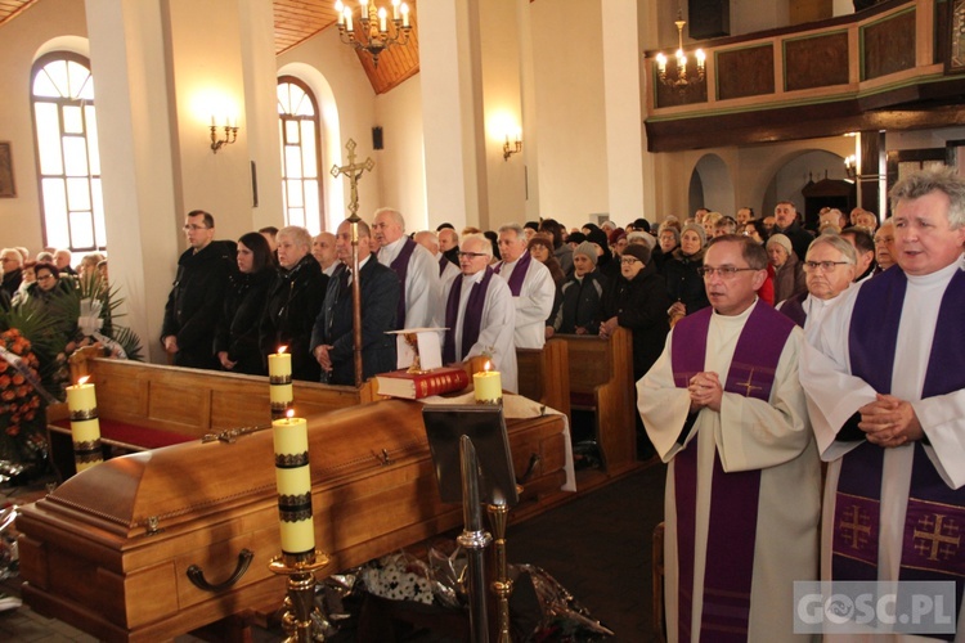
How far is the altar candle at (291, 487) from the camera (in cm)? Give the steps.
Endpoints: (288, 417), (299, 557)
Actual size ~ 34.2 cm
Size in pixels = sqrt((299 - 288)**2 + (557 - 417)**2) = 140 px
Focal length ~ 920 px
Depth = focal length * actual size / size in pixels = 920 * 34.2 / 140 = 224.7 cm
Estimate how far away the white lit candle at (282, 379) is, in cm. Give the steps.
Endpoints: (281, 347), (284, 417)
Actual size ~ 25.9 cm
Size in pixels = sqrt((284 - 281)**2 + (417 - 347)**2) = 70 px
Depth = focal length * actual size / size in pixels = 920 * 25.9 / 70 = 340.4 cm
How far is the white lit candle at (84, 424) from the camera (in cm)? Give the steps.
Endpoints: (80, 379), (91, 467)
Actual size ~ 28.5 cm
Size in pixels = sqrt((91 - 80)**2 + (467 - 379)**2) = 89 px
Depth = focal length * actual size / size in pixels = 920 * 28.5 / 89 = 294.6 cm
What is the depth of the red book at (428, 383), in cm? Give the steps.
Endpoints: (376, 387), (469, 380)
Actual size ~ 39.2 cm
Size in pixels = sqrt((469 - 376)**2 + (387 - 380)**2) = 93 px
Depth = focal length * actual size / size in pixels = 920 * 39.2 / 93 = 387.8 cm
